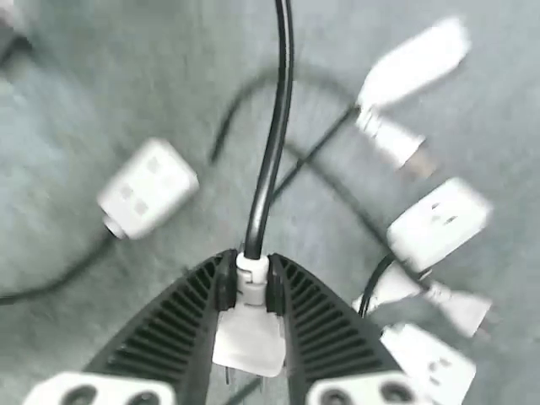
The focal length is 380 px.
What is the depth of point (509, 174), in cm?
24.9
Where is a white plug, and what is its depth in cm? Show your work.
Pixel: (156, 180)
Endpoints: (106, 225), (181, 157)
Span in pixels = sqrt((181 - 106)^2 + (225 - 157)^2) = 101 px
True span ≈ 5.9 cm
Depth = focal length * true span / span in pixels = 380 * 5.9 / 101 = 22.2 cm
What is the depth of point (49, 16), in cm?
23.2
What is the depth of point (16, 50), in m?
0.231
